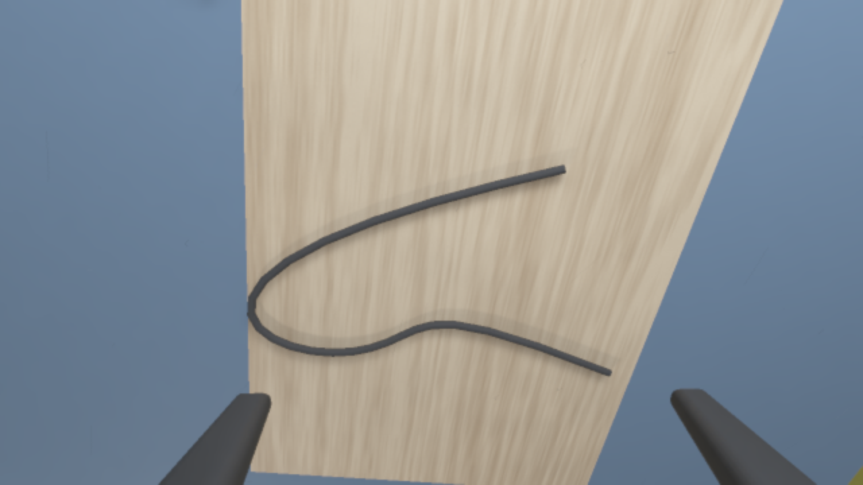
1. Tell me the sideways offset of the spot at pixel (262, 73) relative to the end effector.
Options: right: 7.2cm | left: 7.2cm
left: 7.2cm
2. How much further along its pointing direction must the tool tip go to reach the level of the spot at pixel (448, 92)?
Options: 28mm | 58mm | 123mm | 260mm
123mm
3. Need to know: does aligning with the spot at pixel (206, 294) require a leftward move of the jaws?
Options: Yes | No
Yes
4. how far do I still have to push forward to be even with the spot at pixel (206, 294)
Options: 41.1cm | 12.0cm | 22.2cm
12.0cm
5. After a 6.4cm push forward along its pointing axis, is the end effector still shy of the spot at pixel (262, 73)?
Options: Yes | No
Yes
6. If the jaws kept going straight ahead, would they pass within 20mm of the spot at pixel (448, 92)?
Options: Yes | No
No
